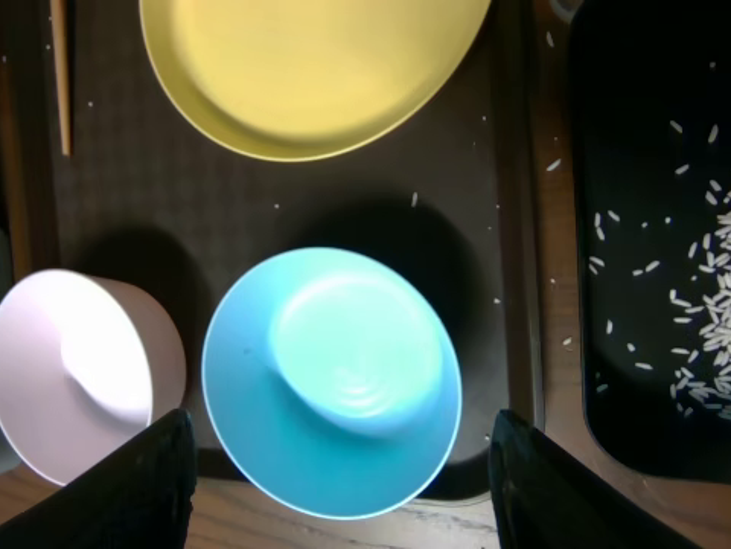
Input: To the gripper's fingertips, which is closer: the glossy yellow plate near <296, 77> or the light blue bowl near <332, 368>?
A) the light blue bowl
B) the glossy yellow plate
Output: A
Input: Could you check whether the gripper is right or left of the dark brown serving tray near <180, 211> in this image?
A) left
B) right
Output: B
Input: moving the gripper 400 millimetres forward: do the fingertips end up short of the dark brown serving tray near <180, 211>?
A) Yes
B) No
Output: B
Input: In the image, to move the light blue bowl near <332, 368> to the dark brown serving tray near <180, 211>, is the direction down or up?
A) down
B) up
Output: B
